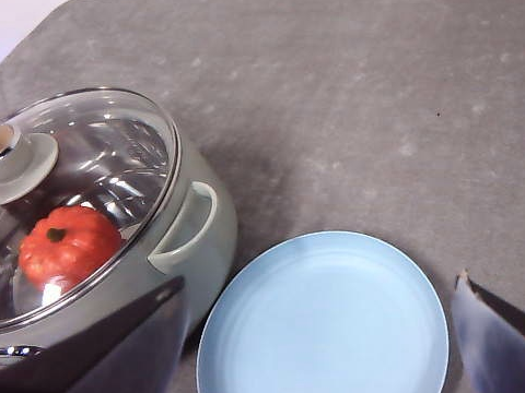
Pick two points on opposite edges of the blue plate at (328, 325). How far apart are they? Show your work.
Physical size ≈ 19.8 cm
Edges: (200, 344), (447, 344)
Size in the image = 447 − 200 = 247 px
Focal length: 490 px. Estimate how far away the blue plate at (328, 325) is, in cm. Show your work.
Depth = focal length × physical size / size in the image = 490 × 19.8 / 247 = 39.3 cm
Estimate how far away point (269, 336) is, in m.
0.418
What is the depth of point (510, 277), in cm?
39.7
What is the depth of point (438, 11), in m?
0.635
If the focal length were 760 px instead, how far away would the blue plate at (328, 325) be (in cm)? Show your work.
Depth = focal length × physical size / size in the image = 760 × 19.8 / 247 = 60.9 cm
